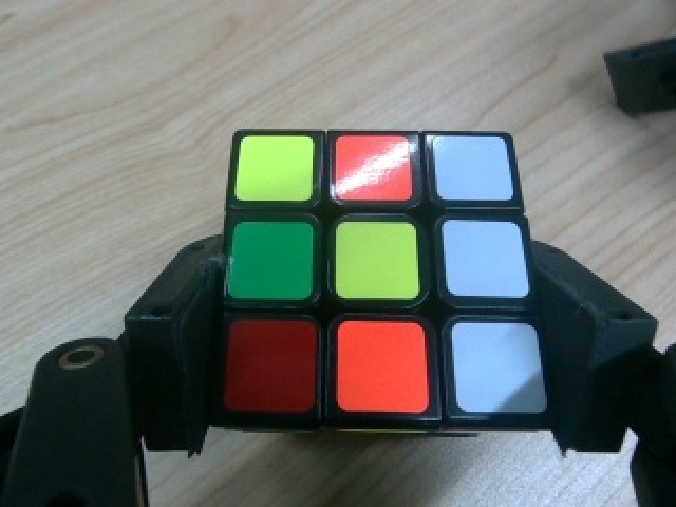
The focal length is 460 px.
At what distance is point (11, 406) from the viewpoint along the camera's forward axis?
126mm

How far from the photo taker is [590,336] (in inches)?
2.81

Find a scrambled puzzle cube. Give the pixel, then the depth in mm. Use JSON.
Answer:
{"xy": [383, 277], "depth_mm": 88}

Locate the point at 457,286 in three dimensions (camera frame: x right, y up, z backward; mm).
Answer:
(22, -6, -87)

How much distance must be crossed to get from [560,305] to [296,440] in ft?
0.260

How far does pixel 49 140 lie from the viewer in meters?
0.163

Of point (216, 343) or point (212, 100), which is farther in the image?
point (212, 100)

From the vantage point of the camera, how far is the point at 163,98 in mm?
172

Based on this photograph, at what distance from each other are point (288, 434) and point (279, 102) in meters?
0.116

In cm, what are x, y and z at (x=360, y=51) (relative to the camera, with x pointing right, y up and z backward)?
(0.9, 8.1, -18.3)

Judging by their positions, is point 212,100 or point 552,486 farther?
point 212,100

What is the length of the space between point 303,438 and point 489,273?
0.233 feet

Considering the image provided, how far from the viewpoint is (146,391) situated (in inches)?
2.83

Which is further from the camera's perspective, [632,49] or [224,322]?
[632,49]

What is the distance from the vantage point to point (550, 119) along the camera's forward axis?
0.564 ft

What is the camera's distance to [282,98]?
0.567 ft

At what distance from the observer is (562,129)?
0.170 metres

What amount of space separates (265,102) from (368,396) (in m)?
0.127
